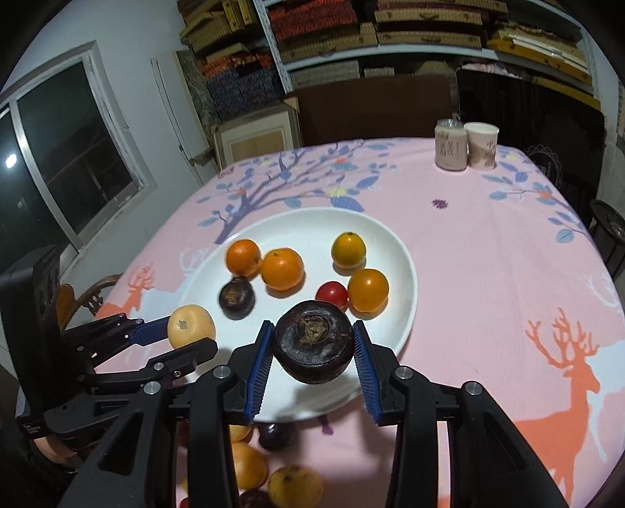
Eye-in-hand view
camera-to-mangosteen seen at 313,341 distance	0.11 meters
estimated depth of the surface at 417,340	0.20 meters
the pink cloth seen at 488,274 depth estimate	0.22 meters
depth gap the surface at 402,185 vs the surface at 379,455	0.24 meters
